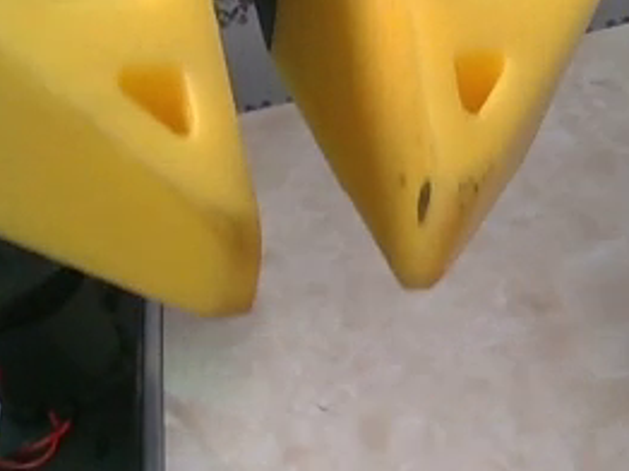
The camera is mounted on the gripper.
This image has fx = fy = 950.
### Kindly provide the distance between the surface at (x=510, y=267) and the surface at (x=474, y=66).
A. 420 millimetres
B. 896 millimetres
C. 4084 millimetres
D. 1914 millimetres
A. 420 millimetres

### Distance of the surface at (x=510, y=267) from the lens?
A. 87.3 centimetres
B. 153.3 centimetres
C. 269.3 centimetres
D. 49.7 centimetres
D. 49.7 centimetres

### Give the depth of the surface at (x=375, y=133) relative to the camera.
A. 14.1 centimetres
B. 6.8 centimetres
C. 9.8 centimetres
C. 9.8 centimetres

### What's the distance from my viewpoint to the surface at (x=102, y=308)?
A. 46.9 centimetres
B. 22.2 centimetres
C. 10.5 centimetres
A. 46.9 centimetres

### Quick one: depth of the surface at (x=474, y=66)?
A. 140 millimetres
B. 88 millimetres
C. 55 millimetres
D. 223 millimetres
B. 88 millimetres

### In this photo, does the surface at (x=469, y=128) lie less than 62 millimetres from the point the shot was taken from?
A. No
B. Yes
A. No

